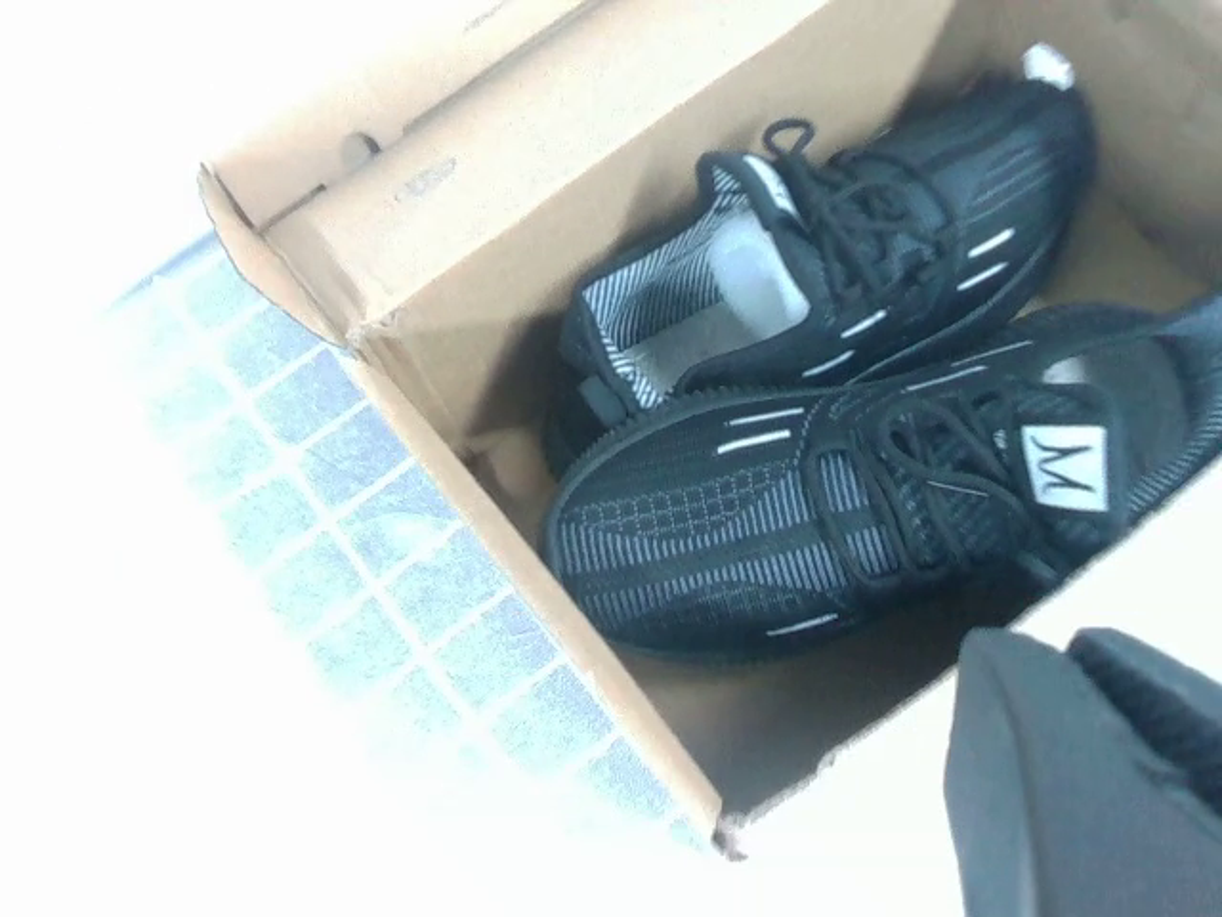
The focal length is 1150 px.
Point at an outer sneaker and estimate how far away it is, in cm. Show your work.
Position in the image: (739, 524)
Edges: (872, 383), (924, 596)
Span in the image = sqrt((924 - 872)**2 + (596 - 383)**2) = 219 px
Real span ~ 7.6 cm
Distance = focal length * real span / span in the image = 1150 * 7.6 / 219 = 39.9 cm
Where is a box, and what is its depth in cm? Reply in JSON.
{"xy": [430, 256], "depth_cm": 43.3}
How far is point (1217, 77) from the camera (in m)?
0.431
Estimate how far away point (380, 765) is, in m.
0.485
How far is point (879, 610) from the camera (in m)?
0.403
